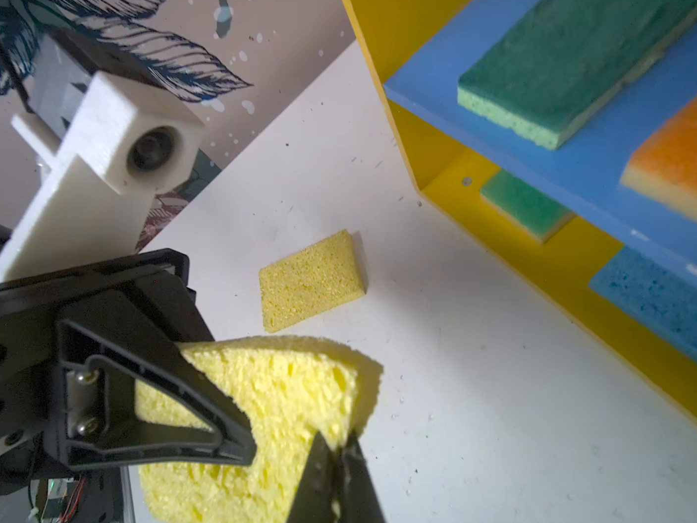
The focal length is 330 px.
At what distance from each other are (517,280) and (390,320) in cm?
11.9

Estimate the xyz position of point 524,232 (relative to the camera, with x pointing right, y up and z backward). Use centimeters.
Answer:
(15.6, 2.5, -30.5)

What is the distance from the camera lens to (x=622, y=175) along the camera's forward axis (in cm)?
15.7

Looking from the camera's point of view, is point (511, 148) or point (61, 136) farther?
point (511, 148)

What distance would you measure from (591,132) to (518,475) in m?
0.22

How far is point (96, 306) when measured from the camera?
4.68 inches

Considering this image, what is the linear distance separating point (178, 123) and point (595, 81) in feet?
0.64

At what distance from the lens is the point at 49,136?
10.9 centimetres

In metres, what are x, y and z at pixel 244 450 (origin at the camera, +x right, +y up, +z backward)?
(-0.036, -0.062, -0.116)

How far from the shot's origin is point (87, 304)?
11.8 cm

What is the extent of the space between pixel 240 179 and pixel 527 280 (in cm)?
43.1

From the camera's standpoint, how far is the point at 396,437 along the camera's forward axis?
0.29 meters

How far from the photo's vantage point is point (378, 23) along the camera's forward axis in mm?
232

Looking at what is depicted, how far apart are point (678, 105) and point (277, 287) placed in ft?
1.13

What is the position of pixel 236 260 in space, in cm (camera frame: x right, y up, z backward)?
(-15.6, 0.2, -46.0)

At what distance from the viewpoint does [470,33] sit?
0.802 ft

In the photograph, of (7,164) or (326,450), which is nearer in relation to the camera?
(326,450)

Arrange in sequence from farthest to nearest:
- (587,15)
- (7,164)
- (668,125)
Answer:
(7,164)
(587,15)
(668,125)

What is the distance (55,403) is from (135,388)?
0.087ft

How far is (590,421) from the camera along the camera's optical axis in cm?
24.4

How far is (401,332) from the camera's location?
0.33 metres

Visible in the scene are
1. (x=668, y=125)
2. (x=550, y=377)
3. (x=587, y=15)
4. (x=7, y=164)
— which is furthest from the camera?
(x=7, y=164)

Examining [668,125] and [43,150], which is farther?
[668,125]
